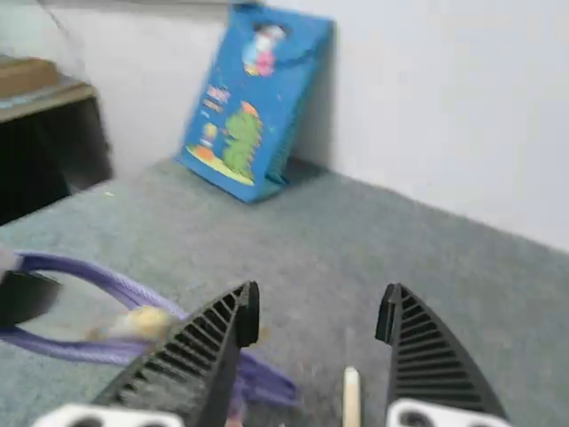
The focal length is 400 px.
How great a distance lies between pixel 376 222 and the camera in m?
0.510

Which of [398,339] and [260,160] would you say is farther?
[260,160]

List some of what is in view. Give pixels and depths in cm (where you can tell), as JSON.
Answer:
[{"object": "blue bag", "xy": [253, 99], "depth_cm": 57.1}, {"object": "pale stick", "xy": [353, 397], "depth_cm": 31.6}, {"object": "pouch", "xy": [81, 307]}, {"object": "white wall", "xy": [444, 89], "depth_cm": 46.0}]

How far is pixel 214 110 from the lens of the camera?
61.2 centimetres

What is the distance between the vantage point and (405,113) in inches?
19.89

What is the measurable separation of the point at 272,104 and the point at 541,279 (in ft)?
1.259

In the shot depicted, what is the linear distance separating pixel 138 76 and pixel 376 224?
690mm

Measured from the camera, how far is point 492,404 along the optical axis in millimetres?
77

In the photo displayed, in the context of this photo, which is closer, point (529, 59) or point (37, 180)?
point (529, 59)

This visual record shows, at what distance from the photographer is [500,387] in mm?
323

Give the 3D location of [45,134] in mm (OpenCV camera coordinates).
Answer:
(-704, -226, 1144)

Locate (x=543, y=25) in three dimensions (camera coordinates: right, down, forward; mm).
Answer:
(234, -176, 373)

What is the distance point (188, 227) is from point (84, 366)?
209 millimetres

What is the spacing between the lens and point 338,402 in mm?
321

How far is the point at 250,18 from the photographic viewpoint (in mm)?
593

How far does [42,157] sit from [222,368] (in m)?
1.311

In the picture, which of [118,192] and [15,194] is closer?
[118,192]

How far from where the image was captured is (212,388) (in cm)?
8.5
